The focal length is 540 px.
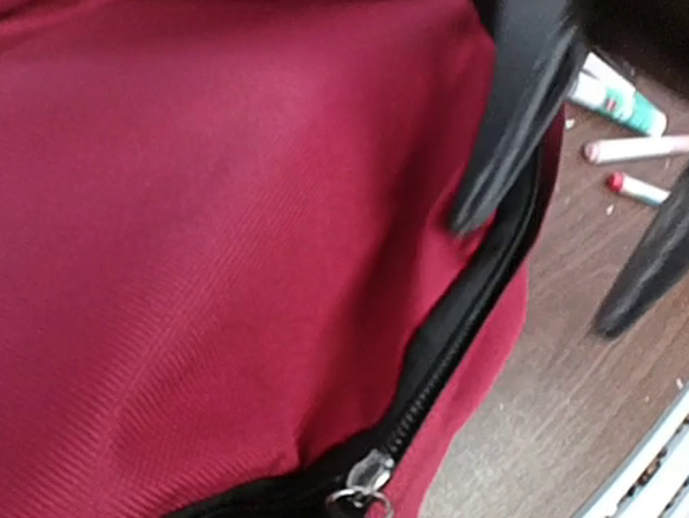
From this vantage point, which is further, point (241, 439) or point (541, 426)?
point (541, 426)

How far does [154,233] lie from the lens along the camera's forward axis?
0.11 meters

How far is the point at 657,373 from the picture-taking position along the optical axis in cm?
28.8

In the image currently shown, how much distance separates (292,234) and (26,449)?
7.0 centimetres

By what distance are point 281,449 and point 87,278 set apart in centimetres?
5.0

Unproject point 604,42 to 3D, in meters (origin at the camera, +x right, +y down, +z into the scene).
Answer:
(0.067, -0.056, 0.122)

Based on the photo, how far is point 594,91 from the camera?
33.4 centimetres

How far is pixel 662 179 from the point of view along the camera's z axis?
347 millimetres

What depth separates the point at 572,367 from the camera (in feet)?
0.90

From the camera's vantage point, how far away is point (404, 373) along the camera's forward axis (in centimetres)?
11.0

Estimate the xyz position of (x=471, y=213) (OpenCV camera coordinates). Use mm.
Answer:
(30, -11, 124)

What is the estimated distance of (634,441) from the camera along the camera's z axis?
0.880 ft

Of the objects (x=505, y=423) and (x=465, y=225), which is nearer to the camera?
(x=465, y=225)

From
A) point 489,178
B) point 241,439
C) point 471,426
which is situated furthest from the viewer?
point 471,426

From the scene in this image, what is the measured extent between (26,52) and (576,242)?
29.4 centimetres

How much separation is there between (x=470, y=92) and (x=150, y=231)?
0.11m

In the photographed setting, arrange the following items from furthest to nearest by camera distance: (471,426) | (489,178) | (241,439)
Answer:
(471,426) → (489,178) → (241,439)

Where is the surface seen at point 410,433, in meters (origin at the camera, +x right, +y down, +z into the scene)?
(0.013, 0.034, 0.103)

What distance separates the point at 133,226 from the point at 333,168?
0.05m

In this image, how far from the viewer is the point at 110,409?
3.23 inches

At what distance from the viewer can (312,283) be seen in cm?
11.9

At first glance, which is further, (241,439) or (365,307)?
(365,307)

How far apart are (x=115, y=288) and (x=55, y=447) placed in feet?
0.11
